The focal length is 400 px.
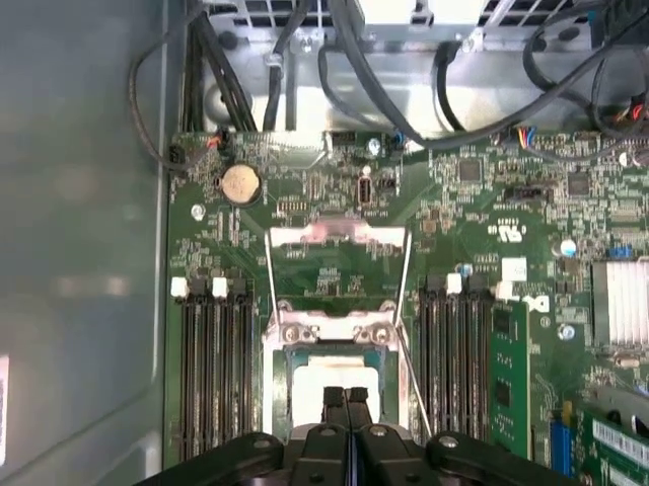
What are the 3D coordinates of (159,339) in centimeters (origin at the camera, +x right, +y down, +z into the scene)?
(-8.4, 4.8, 20.7)

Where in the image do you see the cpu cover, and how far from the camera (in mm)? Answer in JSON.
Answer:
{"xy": [338, 228], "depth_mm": 212}

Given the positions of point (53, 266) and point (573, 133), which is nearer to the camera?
point (53, 266)

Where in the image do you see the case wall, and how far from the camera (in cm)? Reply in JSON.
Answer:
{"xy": [81, 252], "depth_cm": 14.3}

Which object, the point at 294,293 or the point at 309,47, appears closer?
the point at 294,293

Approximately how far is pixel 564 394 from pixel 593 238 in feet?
0.274

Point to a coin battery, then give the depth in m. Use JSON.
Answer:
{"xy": [240, 183], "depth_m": 0.211}

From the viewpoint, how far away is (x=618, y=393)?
17.0cm

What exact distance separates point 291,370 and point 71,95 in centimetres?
15.1

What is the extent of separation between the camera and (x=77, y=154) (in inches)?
5.44

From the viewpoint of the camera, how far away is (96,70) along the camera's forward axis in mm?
151

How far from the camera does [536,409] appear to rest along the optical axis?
0.679 ft

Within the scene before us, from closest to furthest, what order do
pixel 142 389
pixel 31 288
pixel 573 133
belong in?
1. pixel 31 288
2. pixel 142 389
3. pixel 573 133

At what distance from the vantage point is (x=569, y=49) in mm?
234

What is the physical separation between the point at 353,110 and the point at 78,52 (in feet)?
0.458

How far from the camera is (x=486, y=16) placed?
216 millimetres

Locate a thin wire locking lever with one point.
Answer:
(414,381)

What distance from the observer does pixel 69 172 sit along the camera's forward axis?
0.438 feet

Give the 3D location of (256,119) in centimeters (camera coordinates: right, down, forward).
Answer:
(-3.9, -7.5, 23.6)

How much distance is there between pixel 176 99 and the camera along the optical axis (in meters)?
0.229

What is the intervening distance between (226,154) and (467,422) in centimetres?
18.9
